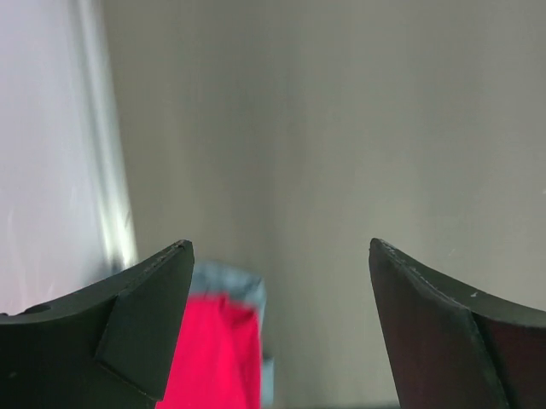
1. Estimate the real-world distance between pixel [508, 346] and pixel [40, 112]. In millimeters, please. Number only.
496
2. Work out whether pixel [185, 182] or pixel [508, 346] is the more distant one.
pixel [185, 182]
3. Please report the distance between the lens and pixel [40, 112]. In millimeters, please. Number only.
402
4. From the viewpoint of this shot, is pixel [292, 132] under 200 millimeters away? (Y/N)
N.
5. What's the depth of pixel [350, 100] in this frame? In millimeters, please. Number only.
450
6. what depth is pixel [339, 221] at
In millimeters, please. Number only.
468
